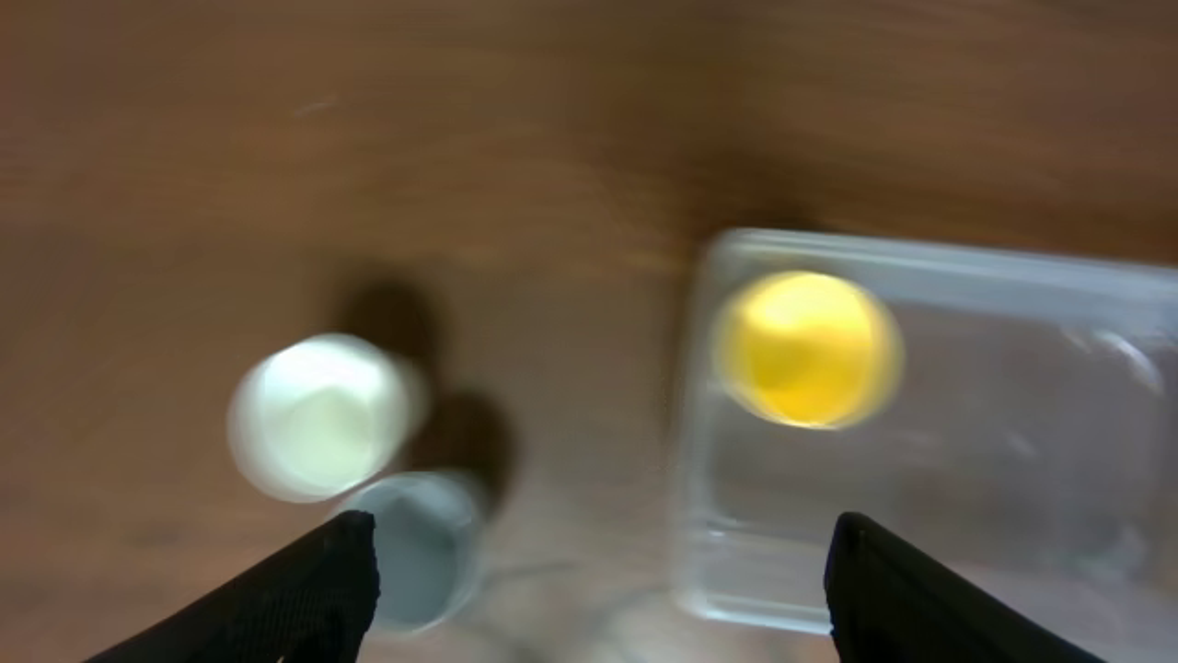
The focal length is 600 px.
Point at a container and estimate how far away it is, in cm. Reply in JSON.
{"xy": [1068, 481], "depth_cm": 37.3}
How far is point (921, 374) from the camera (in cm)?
37.7
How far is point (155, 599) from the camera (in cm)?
38.3
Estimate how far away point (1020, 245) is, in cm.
38.0
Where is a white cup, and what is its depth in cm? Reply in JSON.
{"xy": [326, 415], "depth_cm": 33.7}
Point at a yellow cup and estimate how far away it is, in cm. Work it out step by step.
Pixel: (805, 347)
Endpoints: (794, 426), (820, 274)
Span in the image = sqrt((820 - 794)^2 + (426 - 274)^2) = 154 px
True span: about 7.5 cm
Distance from the camera = focal length * true span / span in the image = 600 * 7.5 / 154 = 29.2 cm
